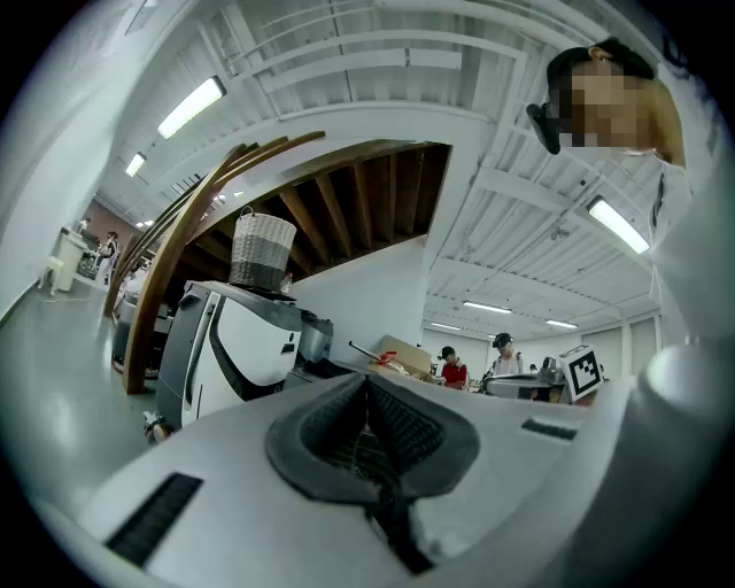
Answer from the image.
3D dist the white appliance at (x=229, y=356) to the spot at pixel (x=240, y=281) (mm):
412
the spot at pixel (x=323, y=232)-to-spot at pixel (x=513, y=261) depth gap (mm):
590
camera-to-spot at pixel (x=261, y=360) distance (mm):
698
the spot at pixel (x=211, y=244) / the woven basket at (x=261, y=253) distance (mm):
832
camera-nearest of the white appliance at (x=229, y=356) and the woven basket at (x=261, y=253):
white appliance
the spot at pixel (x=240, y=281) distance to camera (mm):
836
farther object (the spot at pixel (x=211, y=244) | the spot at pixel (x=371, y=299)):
spot at pixel (x=371, y=299)
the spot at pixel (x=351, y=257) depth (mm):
2171
